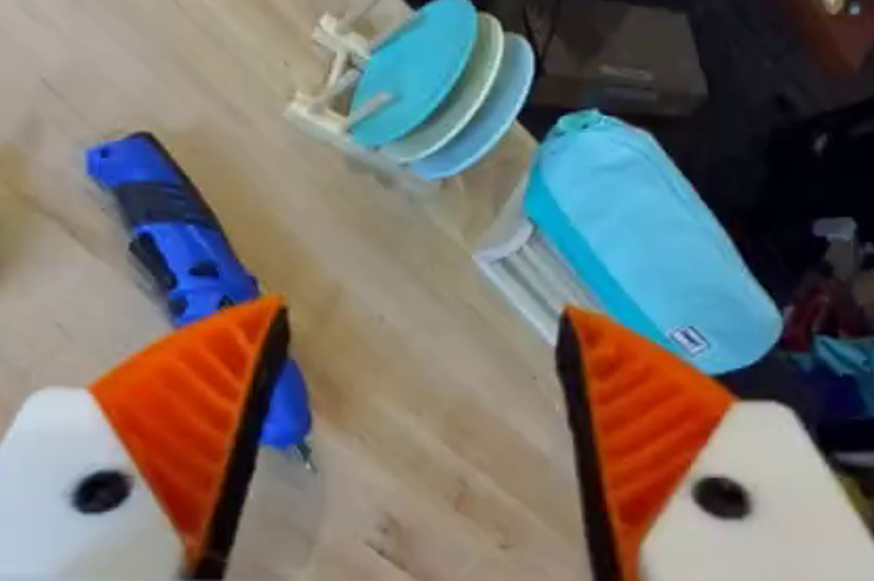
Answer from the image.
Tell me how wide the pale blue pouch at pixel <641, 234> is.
10.3 cm
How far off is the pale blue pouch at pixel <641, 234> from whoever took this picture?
53.7 cm
